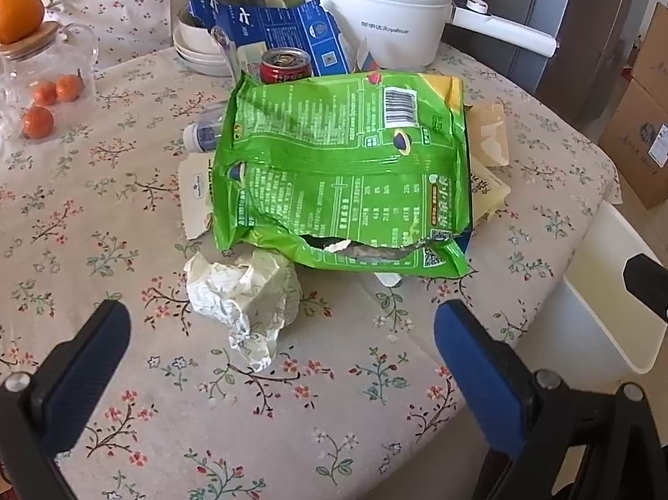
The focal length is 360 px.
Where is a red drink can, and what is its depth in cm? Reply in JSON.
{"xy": [286, 64], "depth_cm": 32.7}
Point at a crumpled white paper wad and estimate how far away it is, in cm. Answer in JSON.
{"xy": [245, 294], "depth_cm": 20.7}
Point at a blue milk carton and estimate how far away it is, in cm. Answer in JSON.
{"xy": [262, 29], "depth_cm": 40.2}
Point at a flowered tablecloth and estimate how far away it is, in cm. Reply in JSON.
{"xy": [191, 426], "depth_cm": 19.2}
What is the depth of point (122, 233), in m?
0.29
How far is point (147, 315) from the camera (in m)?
0.24
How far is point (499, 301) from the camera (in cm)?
24.9
